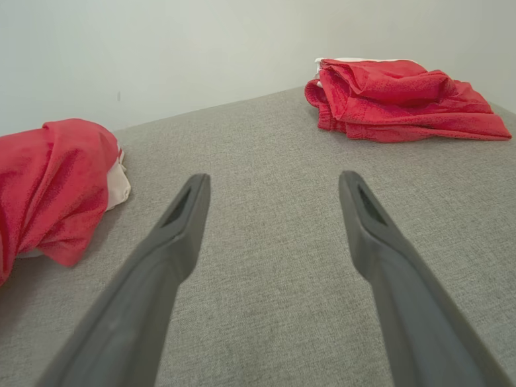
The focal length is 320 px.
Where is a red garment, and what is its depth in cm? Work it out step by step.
Pixel: (387, 101)
Edges: (307, 99), (487, 102)
Apparent size = √((487 − 307)² + (102 − 99)²) = 180 px
Actual size ≈ 17.6 cm
Distance = focal length × actual size / apparent size = 320 × 17.6 / 180 = 31.3 cm
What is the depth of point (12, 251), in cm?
19.3
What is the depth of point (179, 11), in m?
0.525
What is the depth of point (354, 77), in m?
0.310
